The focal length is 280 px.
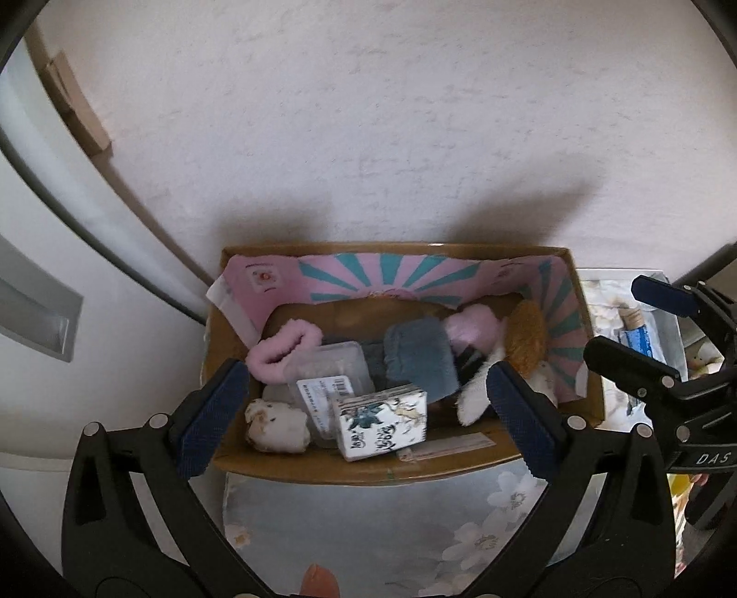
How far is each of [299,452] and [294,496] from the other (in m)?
0.082

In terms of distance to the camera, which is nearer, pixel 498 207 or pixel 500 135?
pixel 500 135

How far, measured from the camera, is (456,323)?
0.269 m

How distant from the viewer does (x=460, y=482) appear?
0.809ft

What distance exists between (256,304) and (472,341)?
0.724 feet

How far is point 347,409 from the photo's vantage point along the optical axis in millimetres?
188

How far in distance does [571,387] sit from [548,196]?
0.181m

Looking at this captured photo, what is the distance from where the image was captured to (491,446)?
192 millimetres

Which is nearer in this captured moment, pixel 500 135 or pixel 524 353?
pixel 500 135

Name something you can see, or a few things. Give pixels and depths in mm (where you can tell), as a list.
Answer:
- floral cloth [369, 529]: 227 mm
- floral card pack [385, 426]: 194 mm
- cardboard box [323, 469]: 188 mm
- clear plastic case [330, 368]
- white wall [369, 115]: 150 mm
- blue fluffy sock [417, 359]: 232 mm

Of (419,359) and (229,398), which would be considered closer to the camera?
(229,398)

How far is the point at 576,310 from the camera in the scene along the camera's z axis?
218 millimetres

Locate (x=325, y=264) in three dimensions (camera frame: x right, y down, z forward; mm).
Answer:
(-36, -34, 259)

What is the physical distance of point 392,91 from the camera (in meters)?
0.132

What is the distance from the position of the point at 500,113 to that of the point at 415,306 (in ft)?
0.737

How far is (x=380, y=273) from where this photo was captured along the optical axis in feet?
0.895

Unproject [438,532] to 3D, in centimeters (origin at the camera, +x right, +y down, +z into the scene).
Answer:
(7.9, 25.0, 22.2)

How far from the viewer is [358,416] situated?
18.8 centimetres
